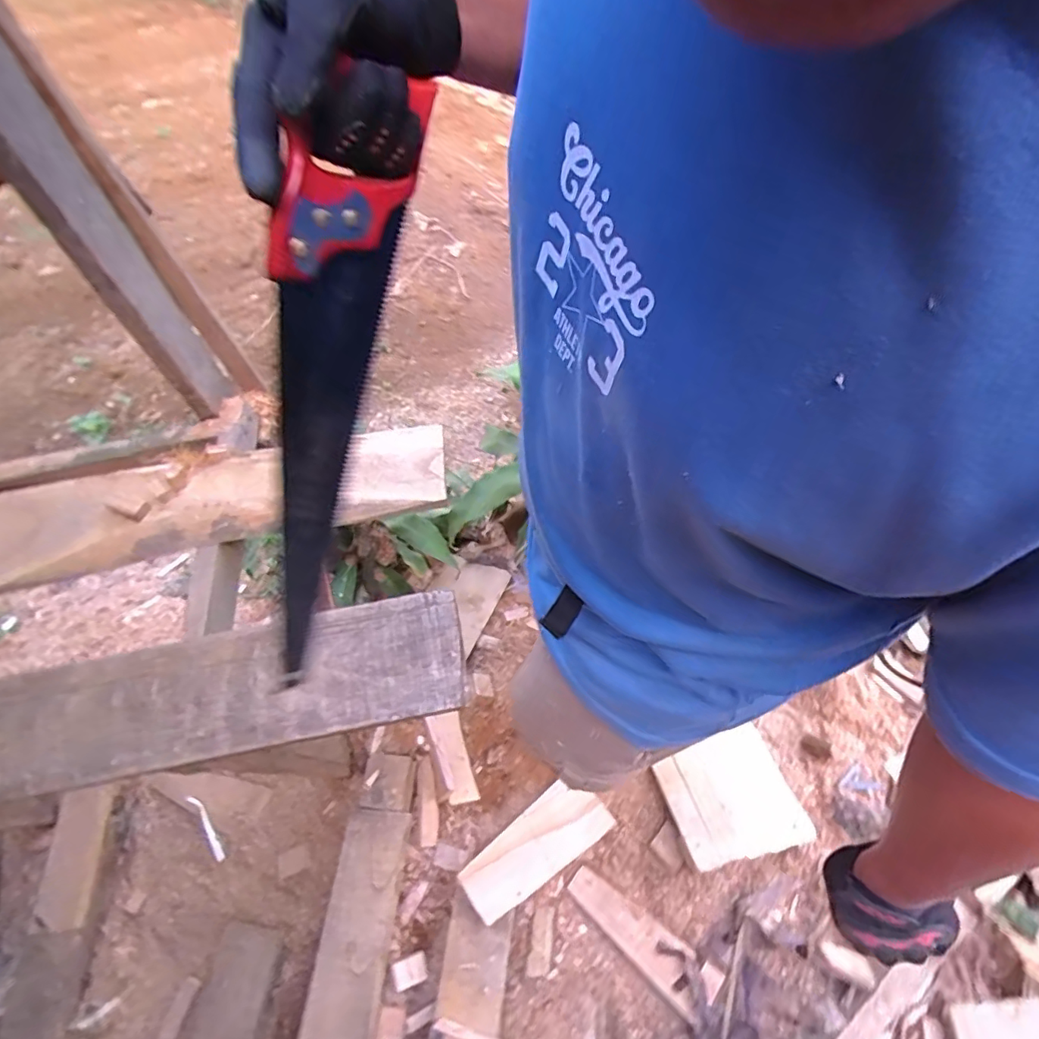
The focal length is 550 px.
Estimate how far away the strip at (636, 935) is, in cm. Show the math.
Edge pixels: (580, 867), (712, 999)
True size ≈ 36.3 cm
Size in the image = sqrt((712 - 580)^2 + (999 - 867)^2) = 187 px
Distance = focal length * true size / size in the image = 550 * 36.3 / 187 = 106.8 cm
